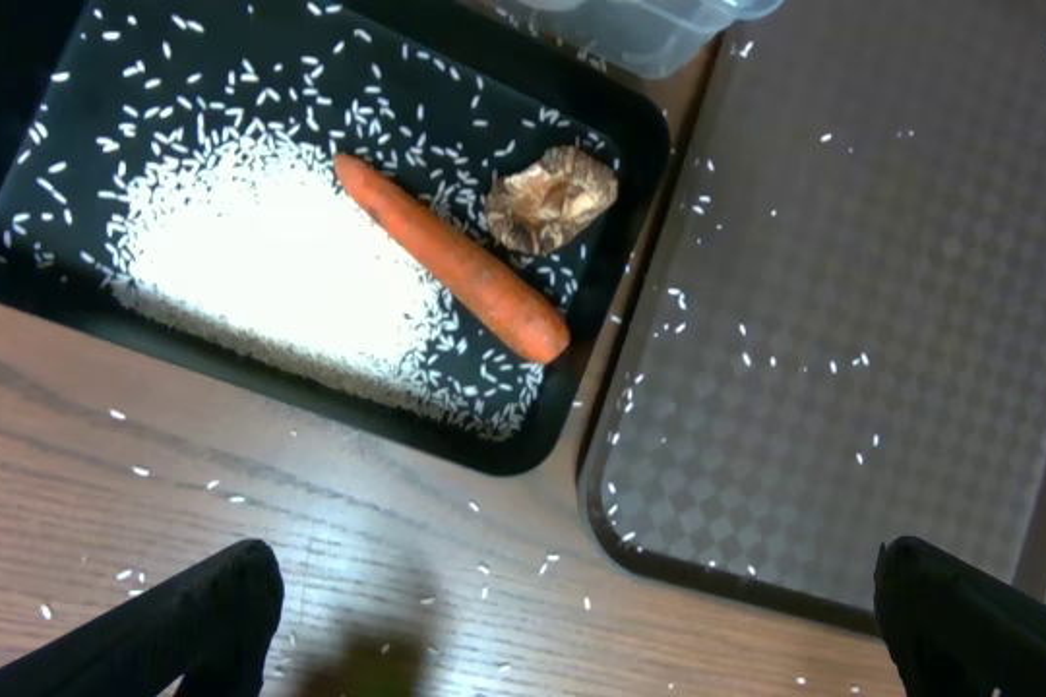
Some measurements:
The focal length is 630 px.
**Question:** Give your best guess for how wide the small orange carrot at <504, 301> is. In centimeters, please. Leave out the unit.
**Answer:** 2.3

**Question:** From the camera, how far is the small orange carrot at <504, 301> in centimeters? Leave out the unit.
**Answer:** 28.8

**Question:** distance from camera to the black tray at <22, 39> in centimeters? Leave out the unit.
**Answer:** 25.6

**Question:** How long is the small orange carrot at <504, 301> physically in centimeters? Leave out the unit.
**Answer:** 13.3

